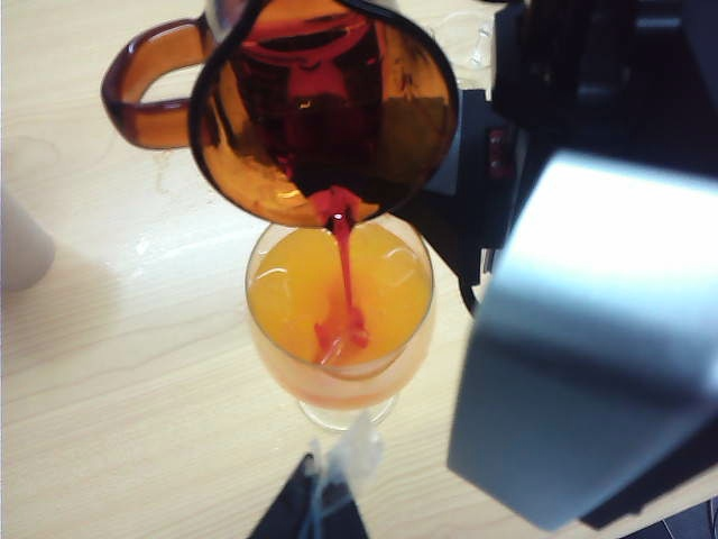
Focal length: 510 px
Measured from the camera, the closer of the goblet seen at (340,310) and the cup seen at (323,112) is the cup.
The surface at (397,69) lies at roughly 4.5 inches from the camera.
The surface at (139,419) has a depth from the camera of 13.5 inches.
The surface at (509,160) is more remote from the camera than the surface at (349,115) by 0.8 inches.
In the depth comparison of the surface at (292,380) and the surface at (448,147), the closer one is the surface at (448,147).
Looking through the camera, the surface at (43,349) is about 14.2 inches away.
